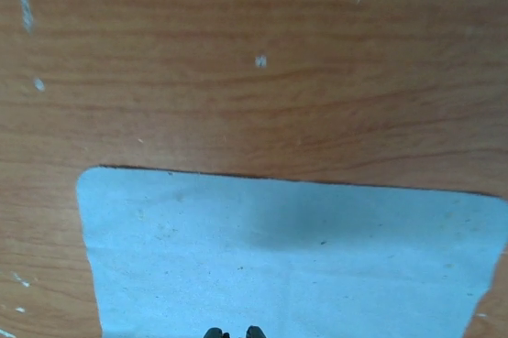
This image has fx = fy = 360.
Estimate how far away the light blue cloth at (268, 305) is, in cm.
12.8
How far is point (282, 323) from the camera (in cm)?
13.1
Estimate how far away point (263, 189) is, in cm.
10.8
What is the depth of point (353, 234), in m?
0.111
